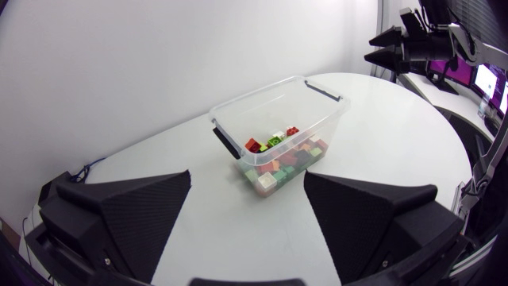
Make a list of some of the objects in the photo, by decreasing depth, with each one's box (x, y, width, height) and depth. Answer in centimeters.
clear plastic bin: [210, 76, 139, 120], 51.9 cm
green toy block: [267, 137, 16, 10], 48.1 cm
red toy block: [245, 138, 16, 15], 46.2 cm
green toy block: [244, 169, 15, 13], 39.5 cm
white toy block: [257, 172, 20, 21], 36.0 cm
red toy block: [279, 153, 19, 13], 34.4 cm
red toy block: [257, 162, 17, 12], 32.2 cm

